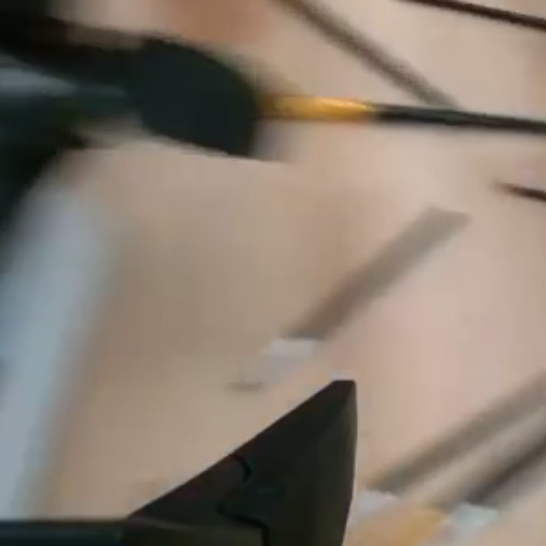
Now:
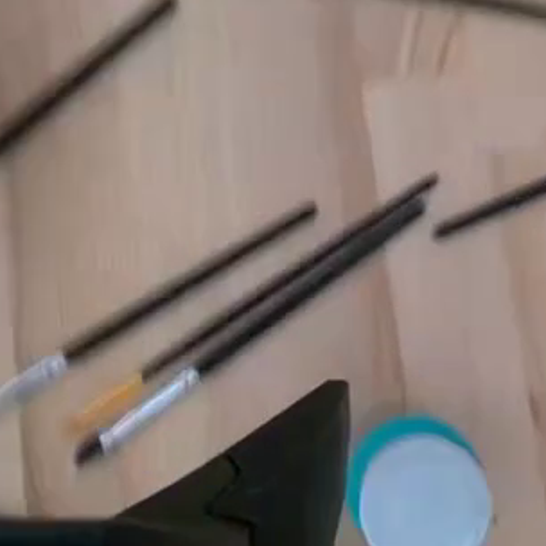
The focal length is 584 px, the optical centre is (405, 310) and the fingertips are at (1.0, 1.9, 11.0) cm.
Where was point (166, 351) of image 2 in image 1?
[452, 491]
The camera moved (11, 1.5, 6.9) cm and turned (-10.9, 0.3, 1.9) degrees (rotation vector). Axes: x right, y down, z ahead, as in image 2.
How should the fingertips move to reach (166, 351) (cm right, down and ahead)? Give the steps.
In image 1: (452, 491)
Lens distortion: small
Without the rotation = (452, 491) rotated by (10.9, -0.3, -1.9) degrees = (451, 373)
Parallax in x = 451 - 166 = 285 px
Pixels from centre = 451 - 405 = 46 px
Depth = (focal length * move right - pixels from centre * move ahead) / parallax = (584 * 11 - 46 * 6.9) / 285 = (6424 - 317.4) / 285 = 6106.6 / 285 = 21.4 cm
Right of the camera = (x - centre x) * depth / focal length = (166 - 405) * 21.4 / 584 = -8.8 cm
Down from the camera = (y - centre y) * depth / focal length = (351 - 310) * 21.4 / 584 = 1.5 cm
From the fingertips = (right, down, depth) - fingertips = (-8.8, 1.5, 21.4) - (1.0, 1.9, 11.0) = (-9.8, -0.4, 10.4) cm
Would closing now pinch that exact spot? no
